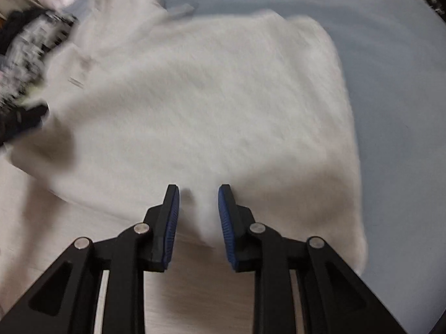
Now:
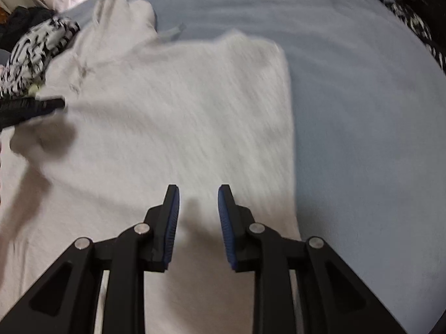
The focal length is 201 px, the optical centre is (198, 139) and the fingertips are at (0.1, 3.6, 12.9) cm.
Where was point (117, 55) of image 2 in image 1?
[123, 41]
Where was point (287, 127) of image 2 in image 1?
[346, 114]
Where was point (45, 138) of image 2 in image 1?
[48, 147]
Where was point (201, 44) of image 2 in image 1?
[223, 18]
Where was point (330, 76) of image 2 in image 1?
[371, 54]
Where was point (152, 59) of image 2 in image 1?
[166, 39]
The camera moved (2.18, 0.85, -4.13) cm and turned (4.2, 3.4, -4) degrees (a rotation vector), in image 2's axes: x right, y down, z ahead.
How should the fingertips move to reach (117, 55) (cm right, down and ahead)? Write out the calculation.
Same point in image 1: (123, 41)
Lens distortion: too large to triangulate
Estimated depth ≈ 27.9 cm
Right of the camera ≈ -12.7 cm
Down from the camera ≈ -13.3 cm
Offset = (right, down, depth) − fingertips = (-12.7, -13.3, 27.9) − (0.1, 3.6, 12.9) = (-12.8, -16.9, 15.0) cm
Between the fingers? no
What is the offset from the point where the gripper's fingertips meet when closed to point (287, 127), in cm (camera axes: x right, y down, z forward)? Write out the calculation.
Same point in image 1: (346, 114)
Lens distortion: too large to triangulate
Estimated depth ≈ 15.9 cm
Right of the camera ≈ 7.6 cm
Down from the camera ≈ -1.0 cm
Offset = (right, down, depth) − fingertips = (7.6, -1.0, 15.9) − (0.1, 3.6, 12.9) = (7.5, -4.6, 3.0) cm
Between the fingers? no
